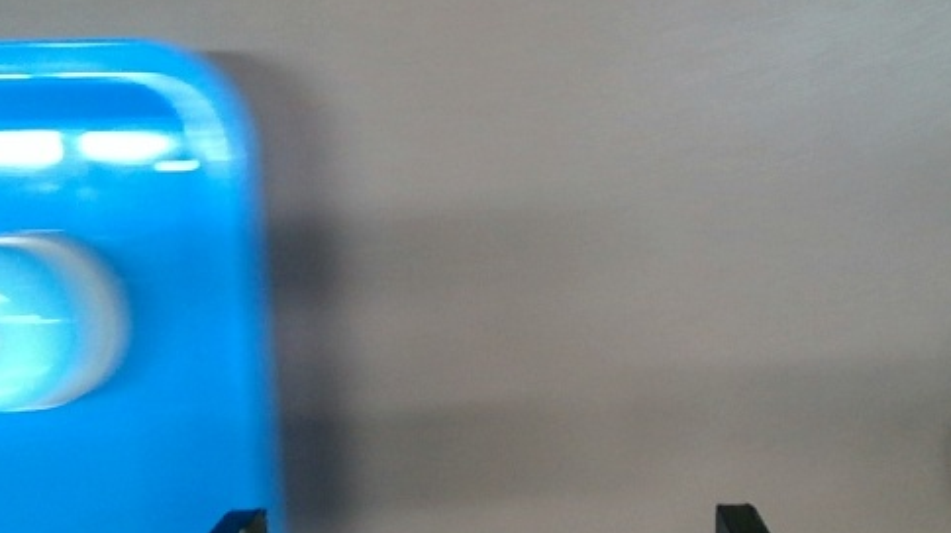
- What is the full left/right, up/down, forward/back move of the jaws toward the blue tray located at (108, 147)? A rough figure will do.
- Left 143 mm, up 81 mm and forward 117 mm
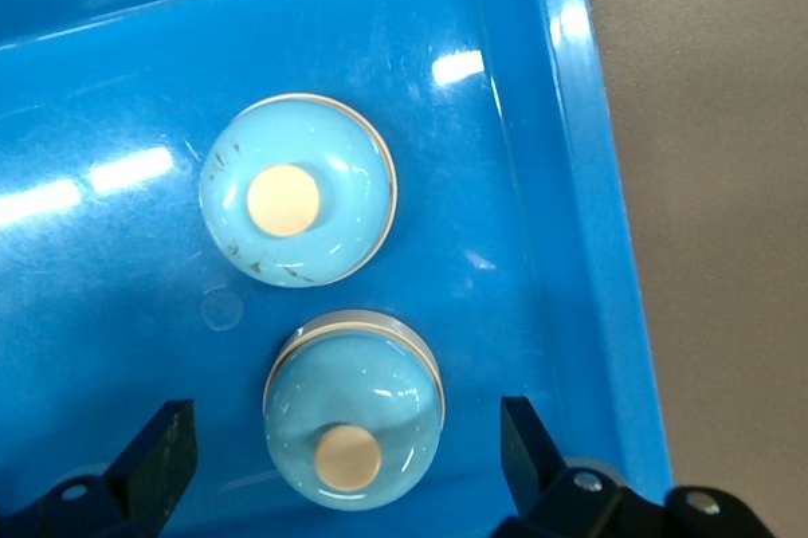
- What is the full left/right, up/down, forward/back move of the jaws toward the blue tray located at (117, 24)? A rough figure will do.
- Left 80 mm, up 124 mm and forward 28 mm
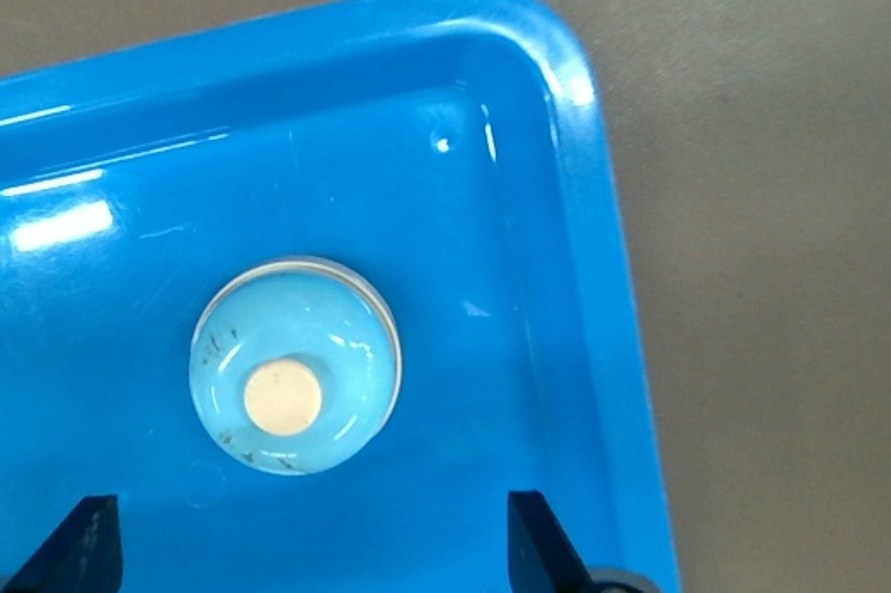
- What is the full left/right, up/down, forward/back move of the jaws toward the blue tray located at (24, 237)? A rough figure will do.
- Left 95 mm, up 63 mm and forward 54 mm
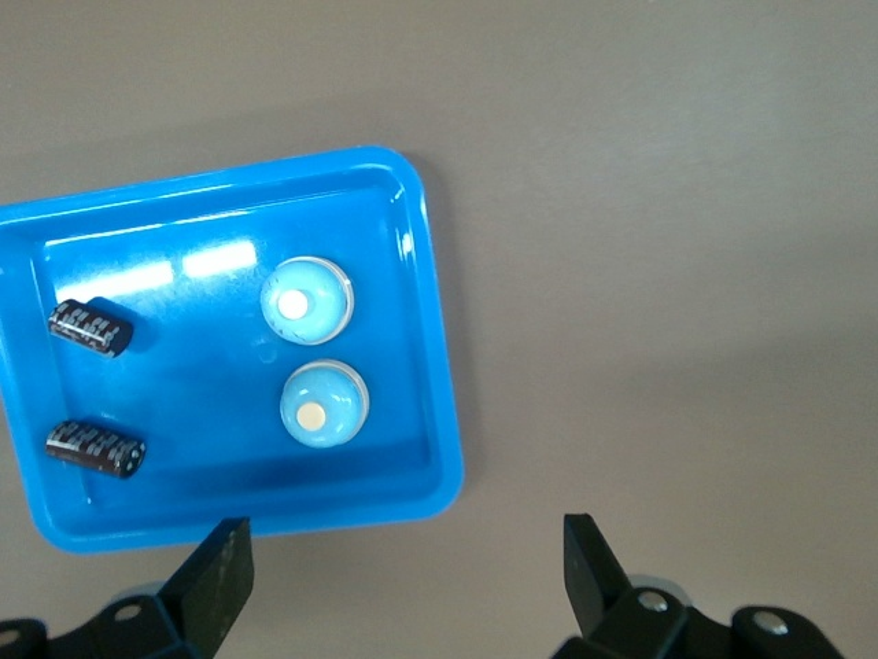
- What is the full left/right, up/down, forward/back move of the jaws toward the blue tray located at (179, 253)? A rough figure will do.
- Left 186 mm, up 91 mm and forward 249 mm
